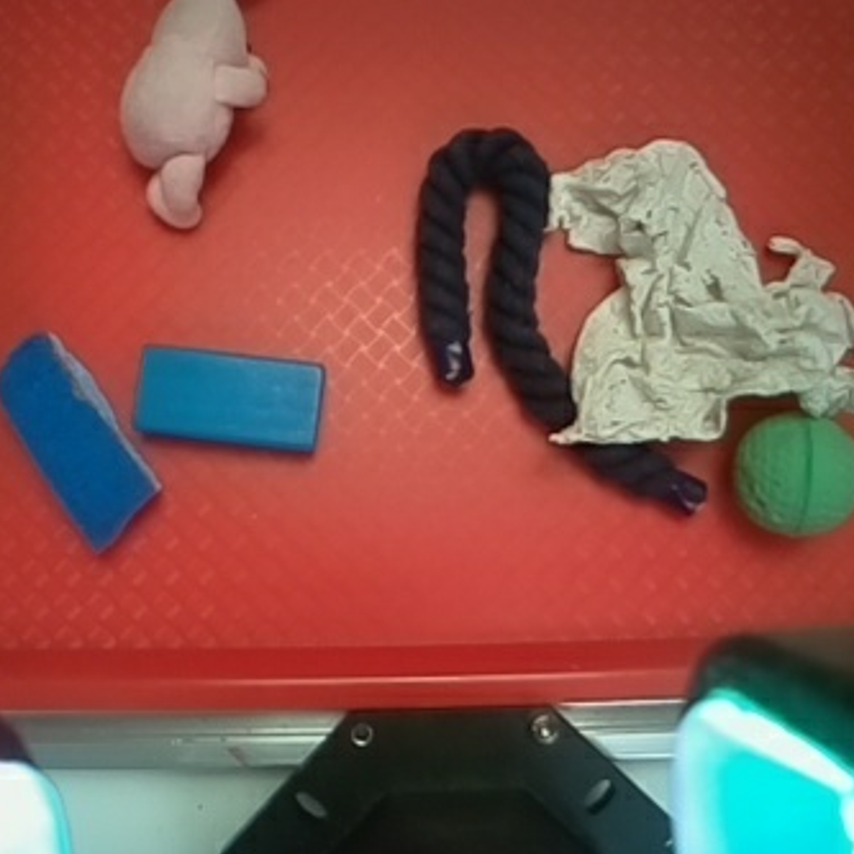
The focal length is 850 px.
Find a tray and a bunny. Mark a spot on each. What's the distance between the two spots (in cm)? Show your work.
Tray: pixel (368, 570), depth ~ 28.9 cm
Bunny: pixel (188, 75), depth ~ 27.8 cm
Difference across the image ~ 17.6 cm
Depth difference = 28.9 - 27.8 = 1.1 cm
Straight-line distance = sqrt(difference across the image**2 + depth difference**2) = sqrt(17.6**2 + 1.1**2) = 17.6 cm
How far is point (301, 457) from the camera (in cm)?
29.2
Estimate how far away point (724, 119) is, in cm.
30.8
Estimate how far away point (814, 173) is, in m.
0.307
